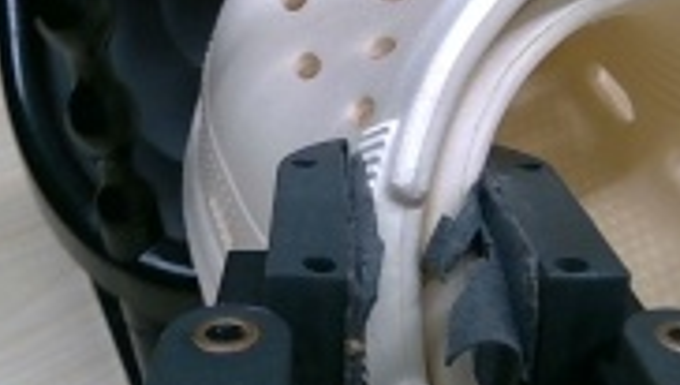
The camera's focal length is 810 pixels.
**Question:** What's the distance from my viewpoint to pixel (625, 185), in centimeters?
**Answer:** Somewhere near 19.4 cm.

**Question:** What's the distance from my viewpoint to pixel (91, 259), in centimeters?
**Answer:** Somewhere near 21.5 cm.

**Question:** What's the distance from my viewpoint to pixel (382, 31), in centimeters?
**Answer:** Somewhere near 16.8 cm.

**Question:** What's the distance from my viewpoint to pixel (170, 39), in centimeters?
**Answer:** Somewhere near 25.8 cm.

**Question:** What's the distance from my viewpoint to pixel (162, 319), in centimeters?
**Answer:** Somewhere near 21.6 cm.

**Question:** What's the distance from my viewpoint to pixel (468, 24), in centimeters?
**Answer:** Somewhere near 9.6 cm.

